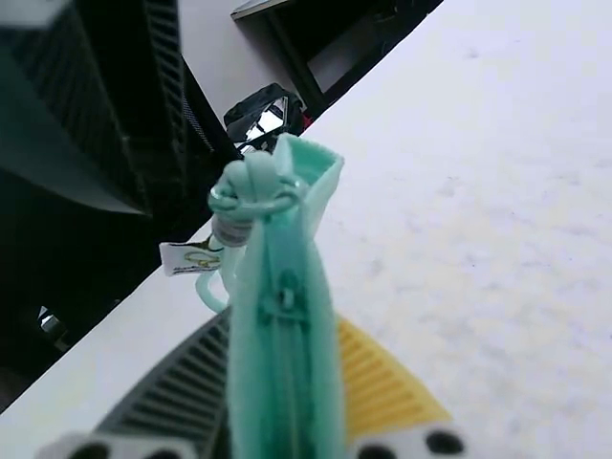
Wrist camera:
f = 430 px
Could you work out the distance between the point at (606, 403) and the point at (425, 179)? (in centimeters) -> 18.1
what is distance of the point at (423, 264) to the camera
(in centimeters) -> 26.2
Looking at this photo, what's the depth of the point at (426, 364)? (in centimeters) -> 21.7
